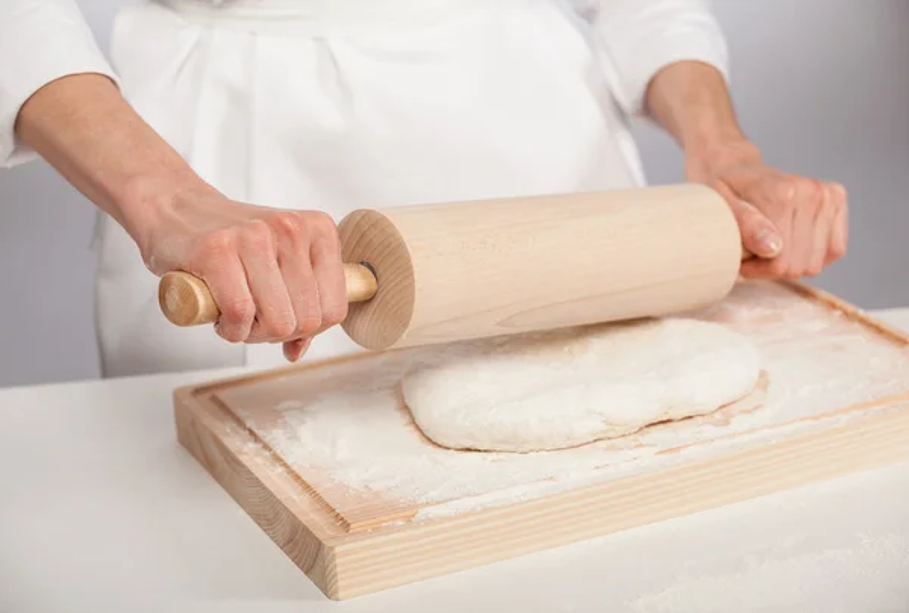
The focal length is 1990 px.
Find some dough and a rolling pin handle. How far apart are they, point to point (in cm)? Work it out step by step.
Dough: pixel (577, 382), depth ≈ 122.9 cm
Rolling pin handle: pixel (205, 309), depth ≈ 111.2 cm
Gap across the image ≈ 22.0 cm
Depth gap = 122.9 - 111.2 = 11.7 cm
Distance = sqrt(gap across the image^2 + depth gap^2) = sqrt(22.0^2 + 11.7^2) = 24.9 cm
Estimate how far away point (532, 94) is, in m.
1.55
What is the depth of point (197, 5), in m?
1.46
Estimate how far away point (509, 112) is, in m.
1.53
